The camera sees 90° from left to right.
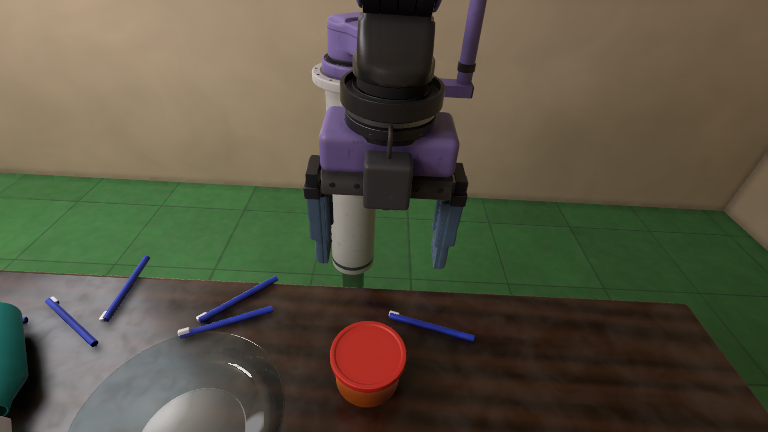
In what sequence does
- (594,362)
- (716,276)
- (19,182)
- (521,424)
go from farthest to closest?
(19,182) → (716,276) → (594,362) → (521,424)

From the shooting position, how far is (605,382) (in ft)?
1.76

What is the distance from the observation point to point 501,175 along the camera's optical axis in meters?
2.09

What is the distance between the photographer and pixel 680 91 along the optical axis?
5.886 ft

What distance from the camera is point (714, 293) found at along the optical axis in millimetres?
1696

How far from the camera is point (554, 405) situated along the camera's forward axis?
1.667 ft

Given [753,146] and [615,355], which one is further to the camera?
[753,146]

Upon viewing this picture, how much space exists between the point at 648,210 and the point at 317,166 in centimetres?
241.8

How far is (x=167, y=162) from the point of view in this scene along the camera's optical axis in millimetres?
2080

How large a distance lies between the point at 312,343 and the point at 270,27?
1525 mm

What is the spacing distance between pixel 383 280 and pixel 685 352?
116.9 centimetres

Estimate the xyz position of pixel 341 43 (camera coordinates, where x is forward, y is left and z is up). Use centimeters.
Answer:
(70.5, 7.7, 31.3)

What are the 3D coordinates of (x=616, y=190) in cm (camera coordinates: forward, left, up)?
(213.5, -127.7, 14.0)

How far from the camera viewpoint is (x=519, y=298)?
0.65 m

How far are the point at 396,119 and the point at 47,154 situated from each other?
2574 mm

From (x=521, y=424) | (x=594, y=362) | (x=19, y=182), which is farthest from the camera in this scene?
(x=19, y=182)

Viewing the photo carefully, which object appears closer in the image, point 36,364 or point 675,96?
point 36,364

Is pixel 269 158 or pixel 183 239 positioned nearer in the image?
pixel 183 239

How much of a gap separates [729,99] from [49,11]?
119.72 inches

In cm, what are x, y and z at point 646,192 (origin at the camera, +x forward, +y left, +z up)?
(213.9, -144.4, 12.9)

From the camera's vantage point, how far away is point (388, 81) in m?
0.23

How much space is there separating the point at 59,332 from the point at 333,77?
1.948ft

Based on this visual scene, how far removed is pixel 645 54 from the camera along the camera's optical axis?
1698mm
